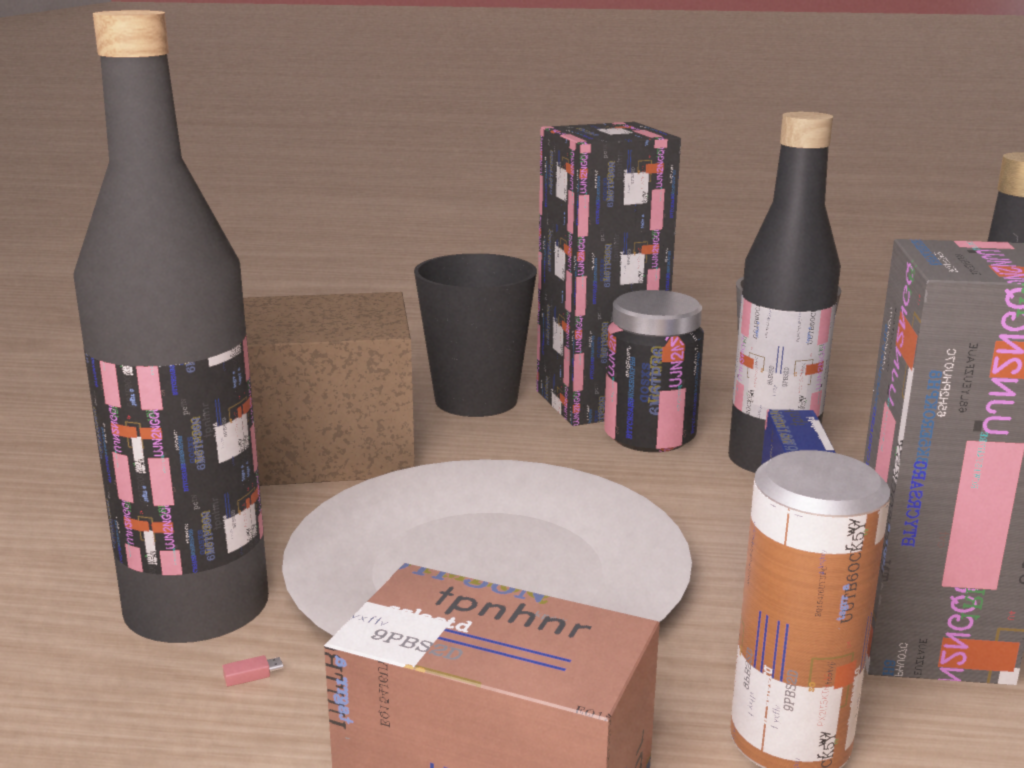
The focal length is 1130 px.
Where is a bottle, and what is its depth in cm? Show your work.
Position in the image: (787, 293)
Opposite edges: (742, 288), (836, 297)
Size in pixels = √((836 - 742)² + (297 - 288)²) = 94 px
True size ≈ 5.8 cm
Distance = focal length · true size / size in pixels = 1130 · 5.8 / 94 = 69.7 cm
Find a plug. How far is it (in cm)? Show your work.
Position in the image: (250, 669)
Opposite edges: (224, 675), (281, 662)
Size in pixels = √((281 - 224)² + (675 - 662)²) = 58 px
True size ≈ 2.7 cm
Distance = focal length · true size / size in pixels = 1130 · 2.7 / 58 = 52.6 cm
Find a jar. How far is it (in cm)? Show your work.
Position in the image: (653, 370)
Opposite edges: (649, 451), (658, 290)
Size in pixels = √((658 - 649)² + (451 - 290)²) = 161 px
True size ≈ 11.1 cm
Distance = focal length · true size / size in pixels = 1130 · 11.1 / 161 = 77.9 cm
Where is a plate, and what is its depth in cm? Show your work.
Position in the image: (489, 538)
Opposite edges: (284, 552), (682, 535)
Size in pixels = √((682 - 284)² + (552 - 535)²) = 398 px
True size ≈ 22.3 cm
Distance = focal length · true size / size in pixels = 1130 · 22.3 / 398 = 63.3 cm
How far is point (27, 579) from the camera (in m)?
0.63
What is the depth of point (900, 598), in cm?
53.5
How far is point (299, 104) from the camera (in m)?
2.26
